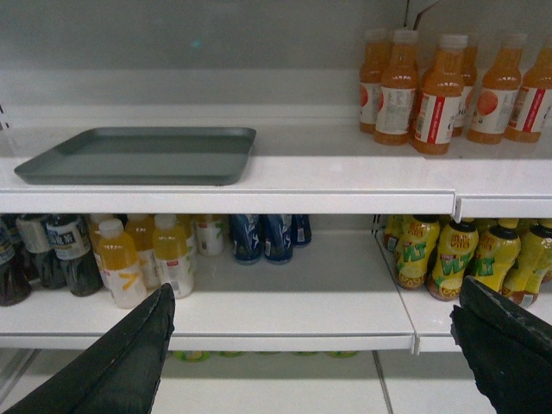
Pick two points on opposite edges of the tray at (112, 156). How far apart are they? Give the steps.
Actual size ≈ 34.5 cm
Endpoints: (36, 156), (247, 156)
Size in pixels = 247 - 36 = 211 px
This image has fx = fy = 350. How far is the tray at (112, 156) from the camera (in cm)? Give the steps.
Depth = focal length × actual size / size in pixels = 350 × 34.5 / 211 = 57.2 cm
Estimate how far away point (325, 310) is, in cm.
69.2
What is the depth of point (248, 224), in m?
0.766
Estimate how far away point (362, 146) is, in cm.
66.4
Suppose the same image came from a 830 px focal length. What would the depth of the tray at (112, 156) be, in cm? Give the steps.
Depth = focal length × actual size / size in pixels = 830 × 34.5 / 211 = 135.7 cm
